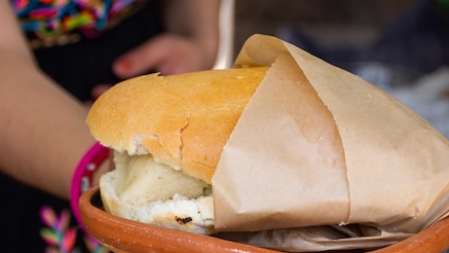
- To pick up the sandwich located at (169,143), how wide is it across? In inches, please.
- Approx. 3.6 inches.
